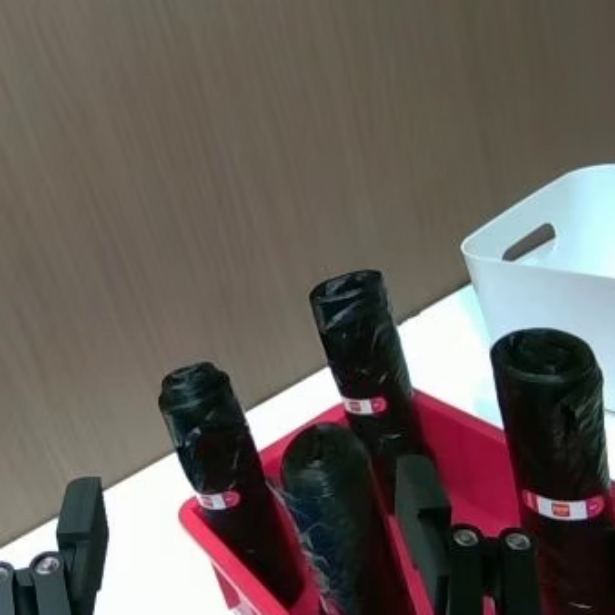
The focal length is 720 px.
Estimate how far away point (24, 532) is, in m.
0.580
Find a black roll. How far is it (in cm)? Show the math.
Pixel: (548, 375)
Edges: (519, 498), (607, 478)
Apparent span = √((607 - 519)² + (498 - 478)²) = 90 px
Physical span ≈ 3.9 cm
Distance from the camera = focal length · physical span / apparent span = 720 · 3.9 / 90 = 31.2 cm
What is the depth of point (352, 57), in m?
0.633
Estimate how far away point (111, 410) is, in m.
0.594
